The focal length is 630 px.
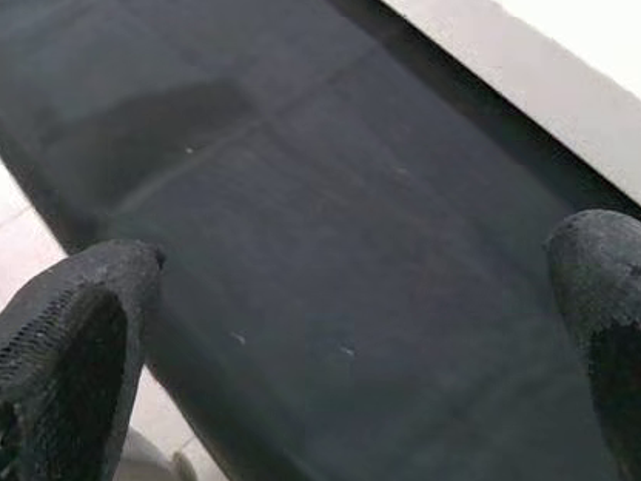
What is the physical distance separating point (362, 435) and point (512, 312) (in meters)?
0.070

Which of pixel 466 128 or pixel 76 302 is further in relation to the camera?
pixel 466 128

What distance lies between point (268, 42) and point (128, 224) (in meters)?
0.114

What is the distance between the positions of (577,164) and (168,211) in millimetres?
170

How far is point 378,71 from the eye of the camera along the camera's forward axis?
288 mm

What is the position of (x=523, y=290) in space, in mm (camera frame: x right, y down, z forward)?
(75, 18, 236)

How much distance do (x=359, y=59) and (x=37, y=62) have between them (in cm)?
16.2

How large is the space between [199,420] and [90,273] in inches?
6.31

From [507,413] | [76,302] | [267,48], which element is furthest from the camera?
[267,48]

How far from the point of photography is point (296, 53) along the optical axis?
29.7cm

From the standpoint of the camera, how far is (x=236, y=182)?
26.7 cm

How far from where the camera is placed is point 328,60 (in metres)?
0.293

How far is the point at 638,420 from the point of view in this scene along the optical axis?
0.257 ft

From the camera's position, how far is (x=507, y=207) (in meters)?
0.252

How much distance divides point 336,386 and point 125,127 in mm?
153

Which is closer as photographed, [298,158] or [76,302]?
[76,302]

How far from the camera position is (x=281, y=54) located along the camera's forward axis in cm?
29.7

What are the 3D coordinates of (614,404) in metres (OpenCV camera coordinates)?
(0.038, 0.021, 0.085)

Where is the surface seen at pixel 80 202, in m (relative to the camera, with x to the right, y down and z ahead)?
(-0.103, -0.016, 0.267)

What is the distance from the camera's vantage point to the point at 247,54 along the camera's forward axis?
0.979ft

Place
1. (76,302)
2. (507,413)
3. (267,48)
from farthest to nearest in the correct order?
(267,48) > (507,413) > (76,302)

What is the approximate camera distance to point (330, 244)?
0.249 meters

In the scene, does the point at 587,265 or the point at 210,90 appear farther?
the point at 210,90
